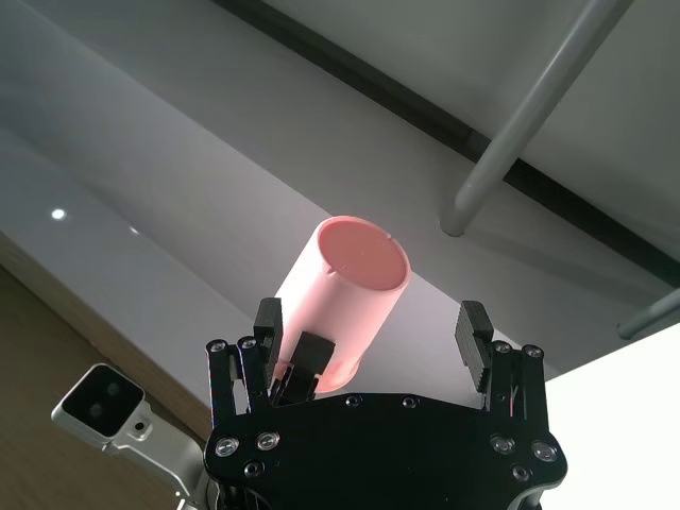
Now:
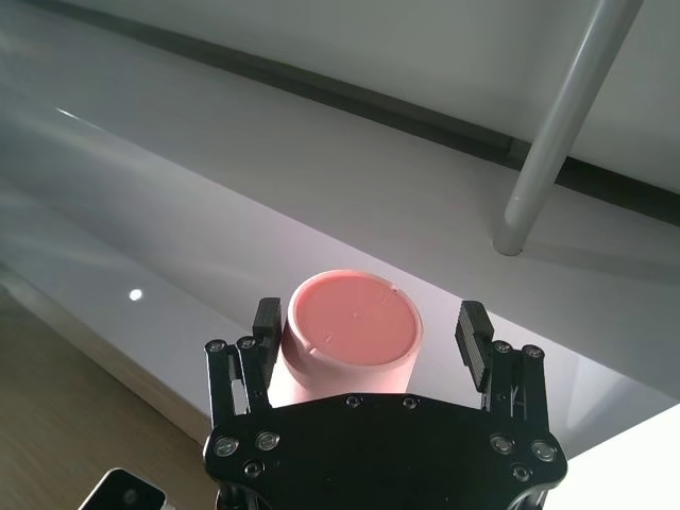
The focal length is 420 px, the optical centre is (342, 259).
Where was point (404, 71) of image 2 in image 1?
[387, 43]
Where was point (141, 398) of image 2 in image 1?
[67, 321]
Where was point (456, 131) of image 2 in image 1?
[424, 112]
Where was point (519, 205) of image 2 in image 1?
[469, 193]
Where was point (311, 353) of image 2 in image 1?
[331, 275]
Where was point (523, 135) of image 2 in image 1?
[483, 129]
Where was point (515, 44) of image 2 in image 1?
[494, 43]
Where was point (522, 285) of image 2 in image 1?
[458, 263]
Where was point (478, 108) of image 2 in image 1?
[449, 96]
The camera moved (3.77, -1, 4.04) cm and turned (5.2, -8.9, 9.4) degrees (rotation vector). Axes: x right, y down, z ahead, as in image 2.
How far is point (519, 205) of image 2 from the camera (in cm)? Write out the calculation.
Same point in image 1: (469, 193)
Lens distortion: small
Corrected for the turn = (469, 193) rotated by (-5.2, 8.9, -9.4) degrees = (532, 203)
Shift in x = 532 - 519 = 13 px
Pixels from centre = 532 - 342 = 190 px
Depth = (focal length × move right - pixels from centre × move ahead) / shift = (420 × 3.77 - 190 × 4.04) / 13 = (1583.4 - 767.6) / 13 = 815.8 / 13 = 62.8 cm
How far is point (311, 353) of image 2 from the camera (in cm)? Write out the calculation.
Same point in image 1: (331, 275)
Lens distortion: small
Corrected for the turn = (331, 275) rotated by (-5.2, 8.9, -9.4) degrees = (402, 310)
Shift in x = 402 - 311 = 91 px
Pixels from centre = 402 - 342 = 60 px
Depth = (focal length × move right - pixels from centre × move ahead) / shift = (420 × 3.77 - 60 × 4.04) / 91 = (1583.4 - 242.4) / 91 = 1341 / 91 = 14.7 cm
